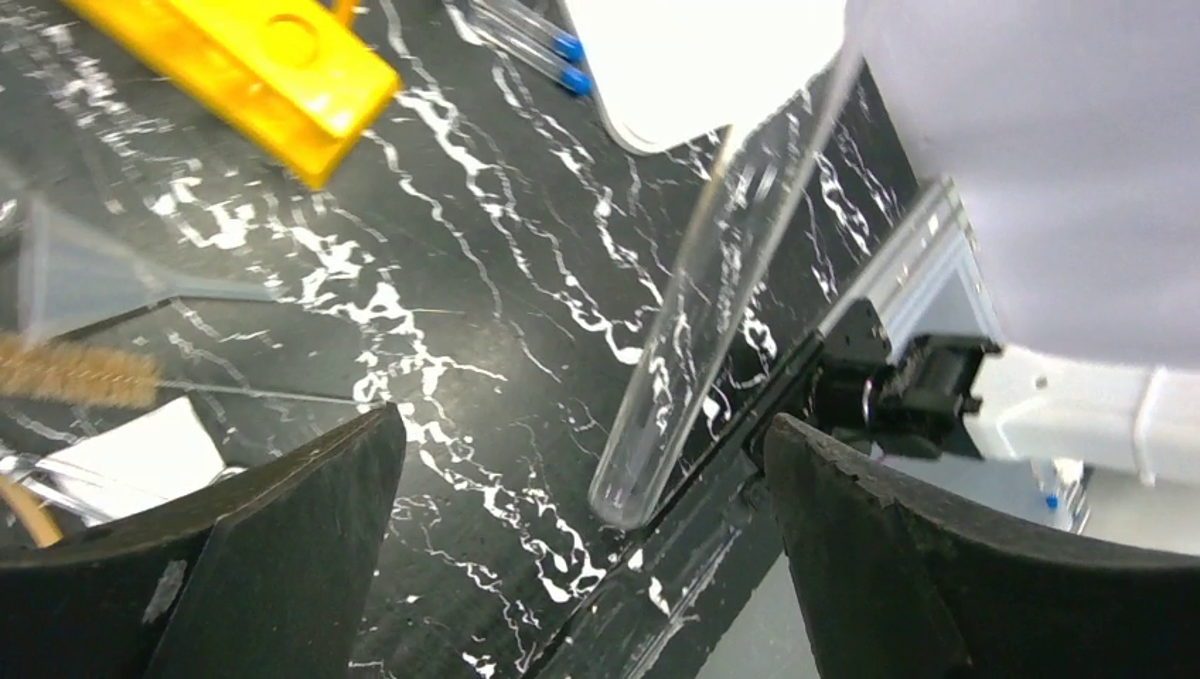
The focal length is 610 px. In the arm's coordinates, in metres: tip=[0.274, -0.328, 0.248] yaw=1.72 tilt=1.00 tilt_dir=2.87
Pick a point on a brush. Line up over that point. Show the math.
Brush: at (68, 374)
Where the gripper would land: (364, 374)
Gap right in the picture ≈ -0.127 m
Gap up in the picture ≈ 0.004 m
Picture right, in the arm's axes = (cos(yaw), sin(yaw)) = (cos(1.72), sin(1.72)) = (-0.149, 0.989)
Picture up, in the arm's axes = (-sin(yaw), cos(yaw)) = (-0.989, -0.149)
Move = gap right × picture right + gap up × picture up = -0.127 × (-0.149, 0.989) + 0.004 × (-0.989, -0.149) = (0.015, -0.126) m
Goal = tip + move = (0.274, -0.328) + (0.015, -0.126) = (0.289, -0.454) m
Length of the move = √(0.015² + (-0.126)²) = 0.127 m
Lined up already (within 0.02 m)? 0.127 ≥ 0.02, so no
